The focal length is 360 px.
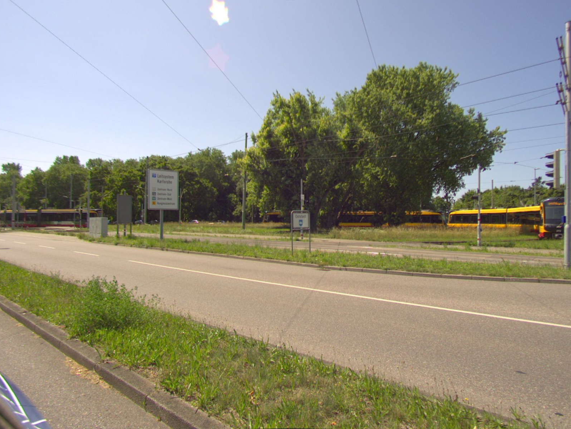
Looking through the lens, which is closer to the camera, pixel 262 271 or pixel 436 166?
pixel 262 271

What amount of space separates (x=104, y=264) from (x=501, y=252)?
17.3 meters

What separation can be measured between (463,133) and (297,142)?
16615 millimetres

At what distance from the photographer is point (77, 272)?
10.7 m

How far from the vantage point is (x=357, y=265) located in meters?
11.7

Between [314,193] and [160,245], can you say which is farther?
[314,193]

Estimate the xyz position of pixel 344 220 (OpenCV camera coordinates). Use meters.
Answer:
(9.57, 0.87, 57.74)

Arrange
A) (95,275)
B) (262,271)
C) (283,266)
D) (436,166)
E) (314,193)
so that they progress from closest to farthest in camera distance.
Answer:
(95,275)
(262,271)
(283,266)
(314,193)
(436,166)

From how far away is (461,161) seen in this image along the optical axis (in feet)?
118

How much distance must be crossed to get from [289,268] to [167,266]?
4288mm

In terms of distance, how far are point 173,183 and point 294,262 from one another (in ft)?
41.3

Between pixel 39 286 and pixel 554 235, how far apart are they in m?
32.2

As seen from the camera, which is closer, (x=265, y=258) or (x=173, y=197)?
(x=265, y=258)

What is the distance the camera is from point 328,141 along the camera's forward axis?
3363 centimetres

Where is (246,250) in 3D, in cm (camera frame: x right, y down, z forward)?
(-173, 156, 1600)

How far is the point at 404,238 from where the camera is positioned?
26263mm

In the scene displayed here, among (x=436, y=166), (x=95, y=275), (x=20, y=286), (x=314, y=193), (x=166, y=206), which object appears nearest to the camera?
(x=20, y=286)

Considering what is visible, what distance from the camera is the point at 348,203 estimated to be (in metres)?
55.6

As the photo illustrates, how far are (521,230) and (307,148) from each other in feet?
68.8

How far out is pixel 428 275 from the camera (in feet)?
33.7

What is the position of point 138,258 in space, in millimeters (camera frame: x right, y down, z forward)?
(-6304, 1823, 15393)

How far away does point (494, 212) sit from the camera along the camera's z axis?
50.4 m

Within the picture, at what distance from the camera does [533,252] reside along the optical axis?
16.6m
